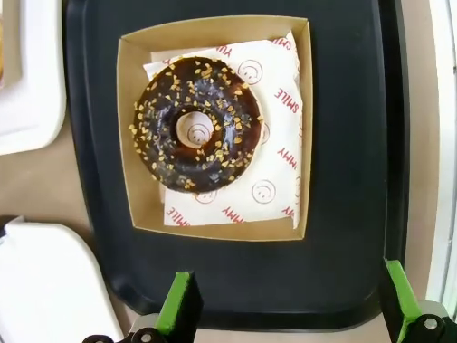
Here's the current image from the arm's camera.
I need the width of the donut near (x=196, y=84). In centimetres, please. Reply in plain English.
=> The breadth of the donut near (x=196, y=84) is about 8.9 cm.
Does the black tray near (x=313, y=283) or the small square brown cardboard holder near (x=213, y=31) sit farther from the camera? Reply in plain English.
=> Of the pair the black tray near (x=313, y=283) and the small square brown cardboard holder near (x=213, y=31), the one farther out is the black tray.
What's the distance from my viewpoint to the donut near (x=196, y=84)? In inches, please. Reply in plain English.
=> From where the picture was taken, the donut near (x=196, y=84) is about 8.1 in away.
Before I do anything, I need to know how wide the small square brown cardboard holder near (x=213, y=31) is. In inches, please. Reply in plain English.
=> In reality, the small square brown cardboard holder near (x=213, y=31) is 5.3 in wide.
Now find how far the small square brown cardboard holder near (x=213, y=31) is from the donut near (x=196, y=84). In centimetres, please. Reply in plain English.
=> A straight line from the donut near (x=196, y=84) to the small square brown cardboard holder near (x=213, y=31) would be 4.1 cm long.
